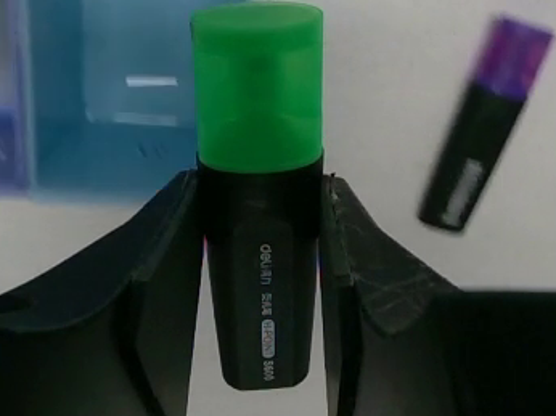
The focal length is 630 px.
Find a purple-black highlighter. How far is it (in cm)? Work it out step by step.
Location: (516, 47)
Opposite edges: (443, 229), (524, 24)
Size in the image = sqrt((524 - 443)**2 + (229 - 24)**2) = 220 px
True size ~ 10.2 cm
Distance from the camera = focal length * true size / size in the image = 630 * 10.2 / 220 = 29.2 cm
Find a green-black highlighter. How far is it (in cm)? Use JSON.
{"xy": [256, 48], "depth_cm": 12.1}
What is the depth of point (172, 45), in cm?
27.5
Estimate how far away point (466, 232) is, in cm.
31.5
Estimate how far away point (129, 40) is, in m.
0.27
